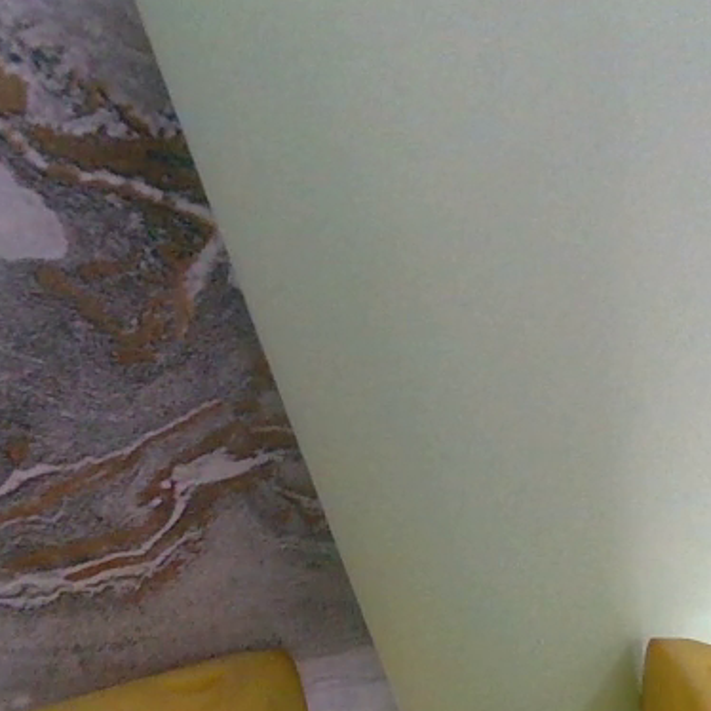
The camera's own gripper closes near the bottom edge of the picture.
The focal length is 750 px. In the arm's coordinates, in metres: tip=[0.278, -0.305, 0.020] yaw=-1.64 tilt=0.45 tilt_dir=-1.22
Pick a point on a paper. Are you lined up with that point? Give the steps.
Paper: at (590, 326)
Where the gripper would land: (451, 674)
Gap right in the image ≈ 0.019 m
Gap up in the image ≈ 0.043 m
Image right, in the arm's axes = (cos(yaw), sin(yaw)) = (cos(-1.64), sin(-1.64)) = (-0.069, -0.998)
Image up, in the arm's axes = (-sin(yaw), cos(yaw)) = (0.998, -0.069)
Move = gap right · image right + gap up · image up = 0.019 · (-0.069, -0.998) + 0.043 · (0.998, -0.069) = (0.042, -0.022) m
Goal = tip + move = (0.278, -0.305) + (0.042, -0.022) = (0.320, -0.327) m
Length of the move = √(0.042² + (-0.022)²) = 0.047 m
Lined up (within 0.02 m)? 0.047 ≥ 0.02, so no
